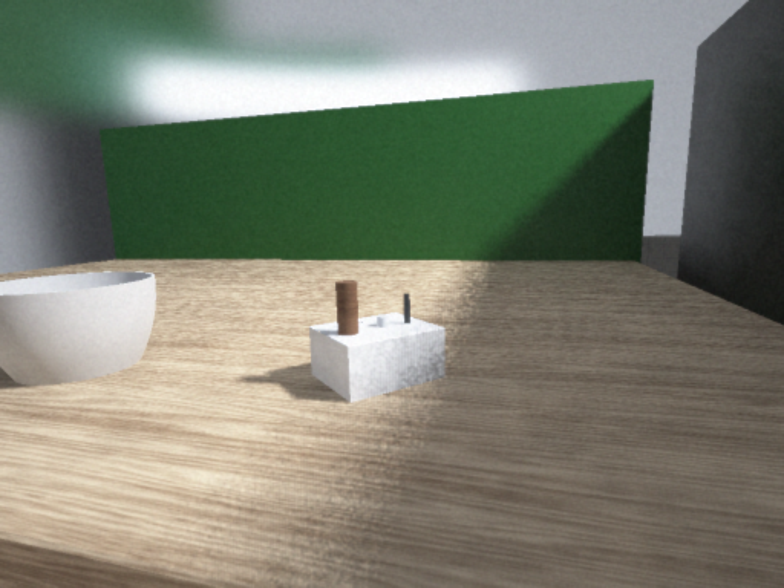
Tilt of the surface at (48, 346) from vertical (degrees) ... 15
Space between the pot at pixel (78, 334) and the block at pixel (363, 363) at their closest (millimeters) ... 161
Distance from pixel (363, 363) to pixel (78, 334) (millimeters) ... 240
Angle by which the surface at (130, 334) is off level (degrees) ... 74
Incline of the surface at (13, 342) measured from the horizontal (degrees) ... 77
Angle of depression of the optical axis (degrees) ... 10
